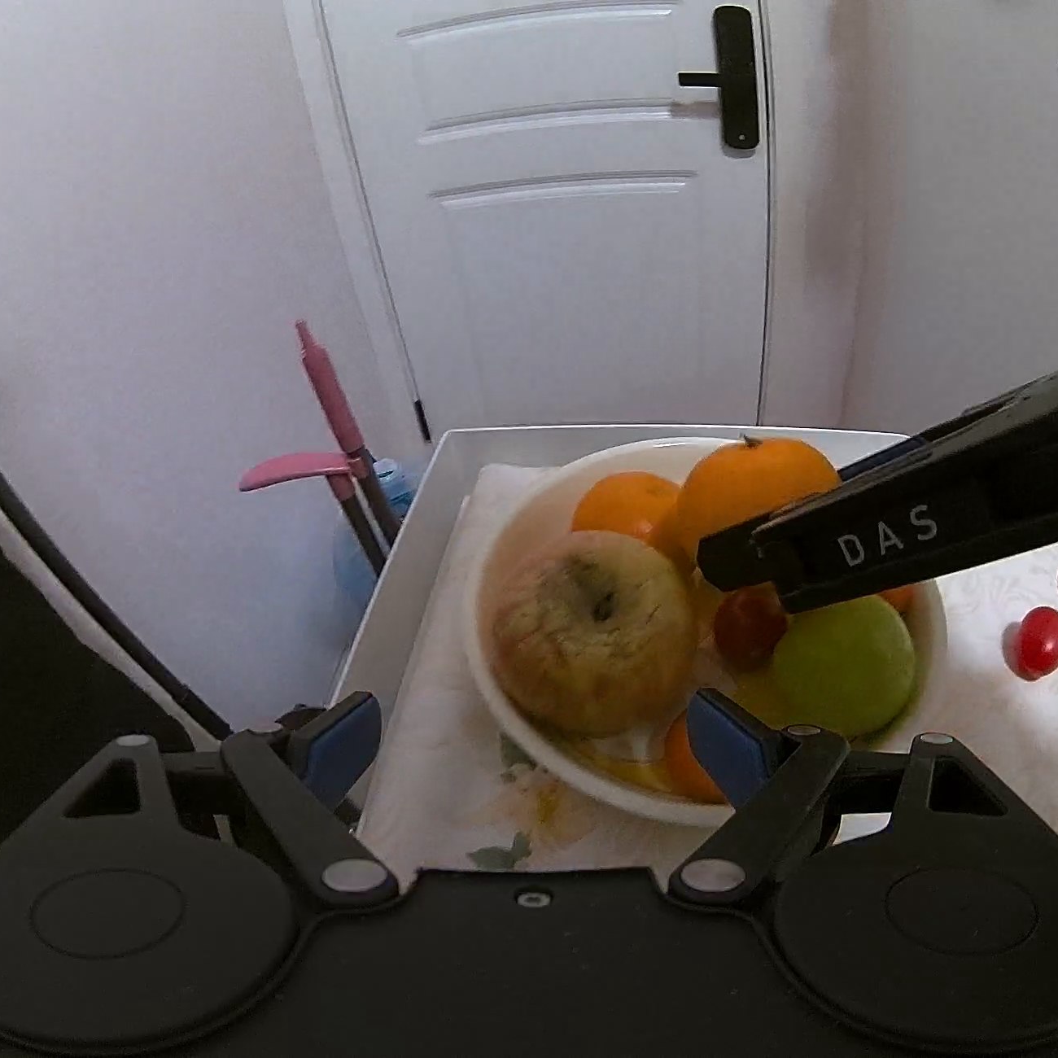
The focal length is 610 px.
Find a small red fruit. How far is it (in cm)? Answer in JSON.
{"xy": [747, 618], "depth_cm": 21.0}
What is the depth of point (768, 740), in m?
0.103
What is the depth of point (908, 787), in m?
0.073
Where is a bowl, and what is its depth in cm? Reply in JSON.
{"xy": [539, 516], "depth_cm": 28.5}
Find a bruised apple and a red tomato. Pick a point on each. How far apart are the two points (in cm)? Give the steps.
Bruised apple: at (593, 626), depth ≈ 19.1 cm
Red tomato: at (1041, 644), depth ≈ 19.9 cm
Gap in the image plane ≈ 20.9 cm
Depth gap = 19.9 - 19.1 = 0.8 cm
Total distance = √(gap in the image plane² + depth gap²) = √(20.9² + 0.8²) = 20.9 cm
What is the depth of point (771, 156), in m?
0.837
